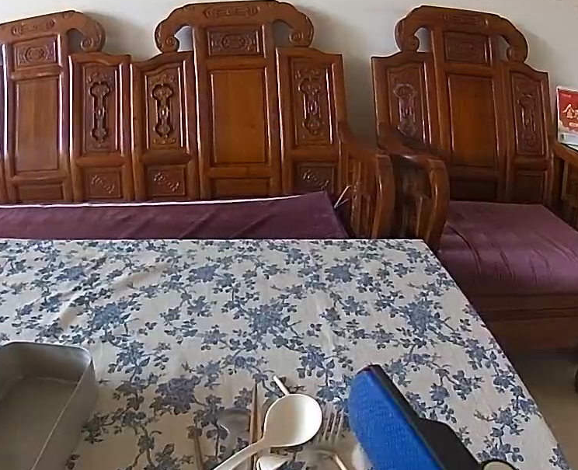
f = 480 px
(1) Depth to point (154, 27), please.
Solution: 148.4 cm
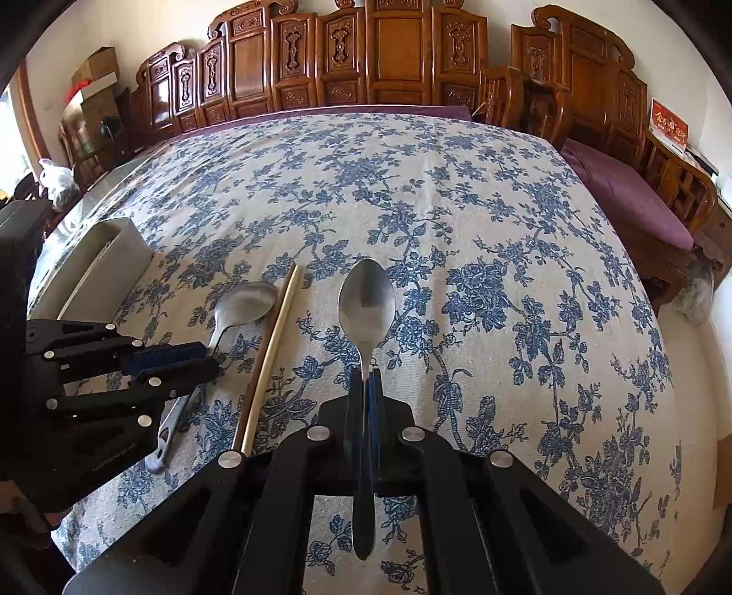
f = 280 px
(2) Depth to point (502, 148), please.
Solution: 35.7 cm
